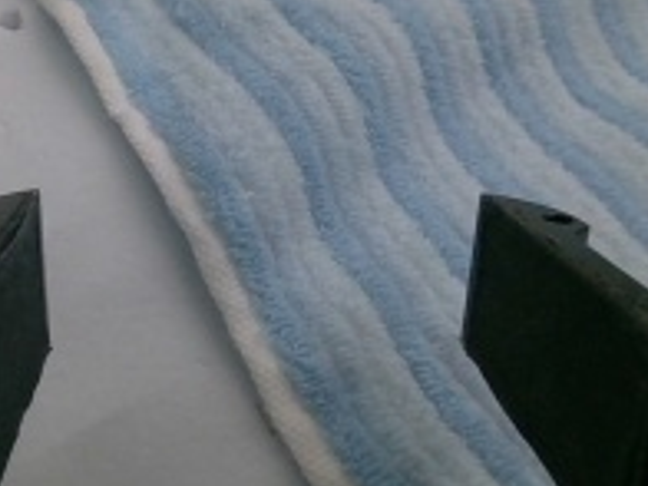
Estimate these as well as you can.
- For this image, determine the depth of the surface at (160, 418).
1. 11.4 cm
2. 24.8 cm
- 1.
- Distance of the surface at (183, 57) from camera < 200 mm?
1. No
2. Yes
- 2.
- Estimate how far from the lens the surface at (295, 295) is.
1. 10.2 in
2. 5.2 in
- 2.
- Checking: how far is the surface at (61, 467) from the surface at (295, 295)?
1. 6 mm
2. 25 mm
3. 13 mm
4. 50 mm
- 4.
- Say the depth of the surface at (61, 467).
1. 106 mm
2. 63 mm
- 1.
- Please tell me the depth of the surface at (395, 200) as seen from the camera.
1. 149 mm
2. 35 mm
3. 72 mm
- 1.
